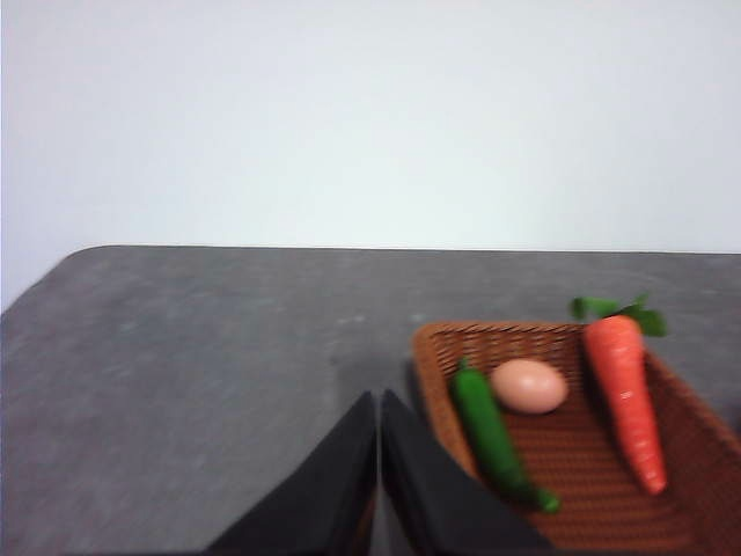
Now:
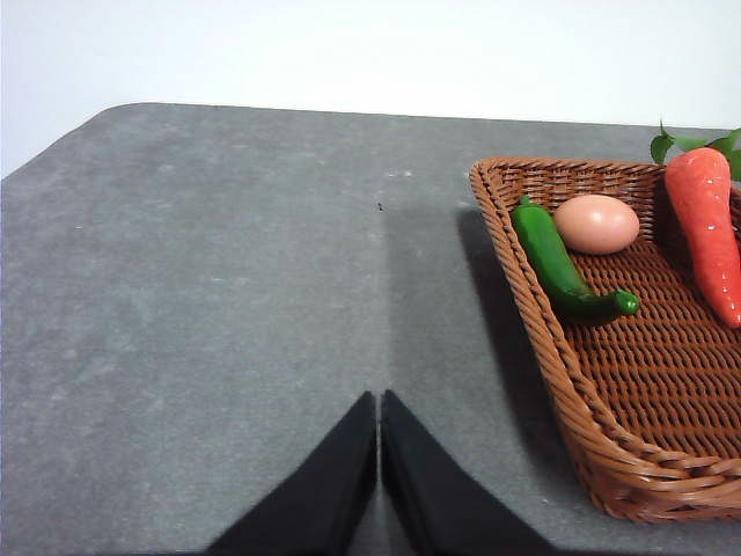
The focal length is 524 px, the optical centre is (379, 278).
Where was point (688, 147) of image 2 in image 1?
[603, 312]
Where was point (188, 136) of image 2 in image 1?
[149, 284]
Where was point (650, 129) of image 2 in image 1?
[583, 256]
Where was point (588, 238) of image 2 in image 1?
[521, 401]
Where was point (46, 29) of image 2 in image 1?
[12, 182]
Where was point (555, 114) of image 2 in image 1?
[494, 244]
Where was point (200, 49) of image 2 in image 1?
[163, 197]
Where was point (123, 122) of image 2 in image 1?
[85, 270]
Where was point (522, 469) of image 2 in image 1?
out of view
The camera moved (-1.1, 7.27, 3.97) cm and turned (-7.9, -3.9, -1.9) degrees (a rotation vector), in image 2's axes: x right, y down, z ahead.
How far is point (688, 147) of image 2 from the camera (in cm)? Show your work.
Same point in image 1: (603, 312)
Lens distortion: small
Corrected for the turn = (603, 312) rotated by (7.9, 3.9, 1.9) degrees = (646, 248)
Disparity in y = 248 - 147 = 101 px
Pixels from centre = 248 - 278 = -30 px
Depth = (focal length * move down - pixels from centre * move ahead) / disparity = (524 * 7.27 - (-30) * 3.97) / 101 = (3809.48 - (-119.1)) / 101 = 3928.58 / 101 = 38.9 cm
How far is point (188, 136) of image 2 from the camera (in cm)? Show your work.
Same point in image 1: (149, 284)
Lens distortion: small
Corrected for the turn = (149, 284) rotated by (7.9, 3.9, 1.9) degrees = (190, 205)
Disparity in y = 205 - 136 = 69 px
Pixels from centre = 205 - 278 = -73 px
Depth = (focal length * move down - pixels from centre * move ahead) / disparity = (524 * 7.27 - (-73) * 3.97) / 69 = (3809.48 - (-289.81)) / 69 = 4099.29 / 69 = 59.4 cm
